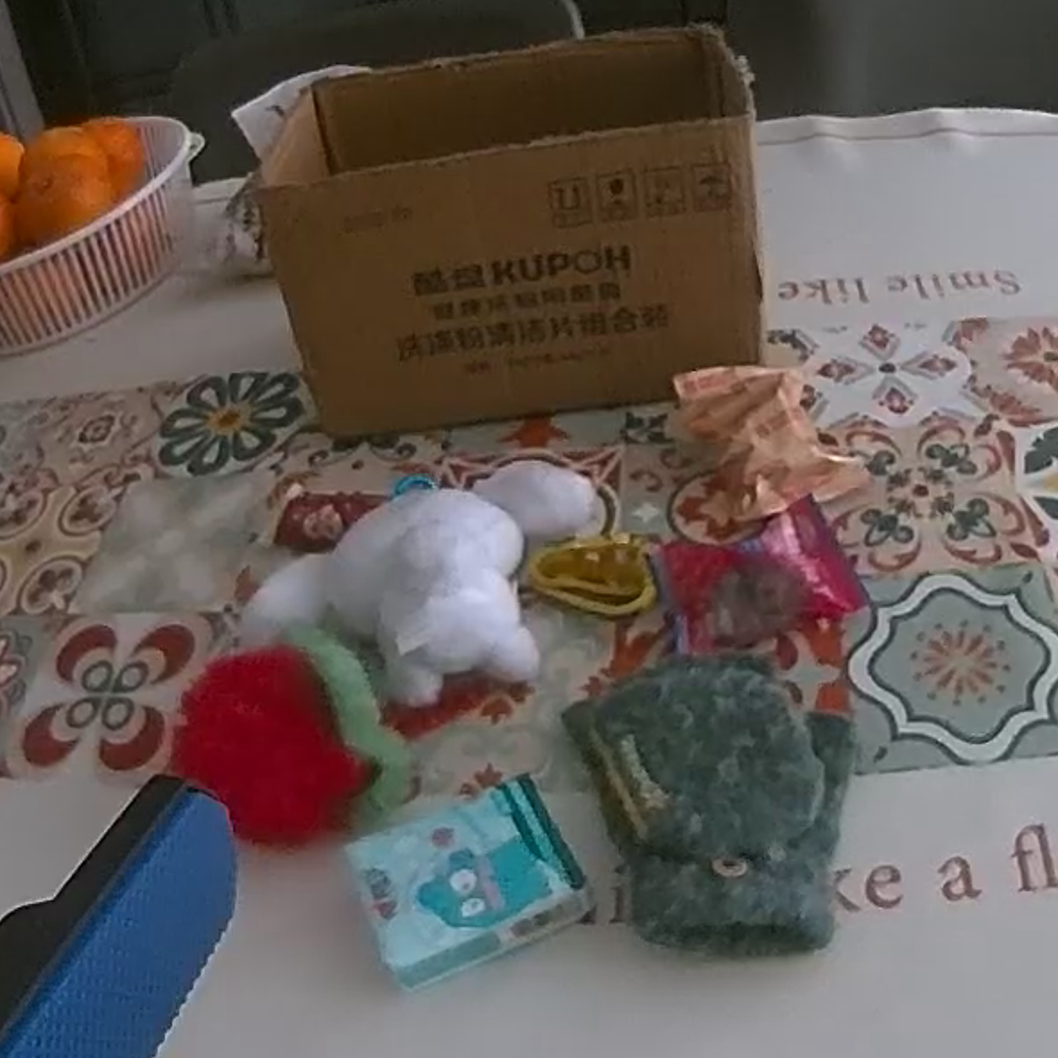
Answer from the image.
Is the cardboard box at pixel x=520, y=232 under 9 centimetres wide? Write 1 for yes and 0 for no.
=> 0
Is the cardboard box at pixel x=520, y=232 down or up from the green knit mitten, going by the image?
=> up
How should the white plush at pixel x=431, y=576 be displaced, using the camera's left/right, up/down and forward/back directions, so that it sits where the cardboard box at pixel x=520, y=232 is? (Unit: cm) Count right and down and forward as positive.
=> (2.0, -14.8, 9.1)
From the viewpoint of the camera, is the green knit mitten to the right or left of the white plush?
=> right
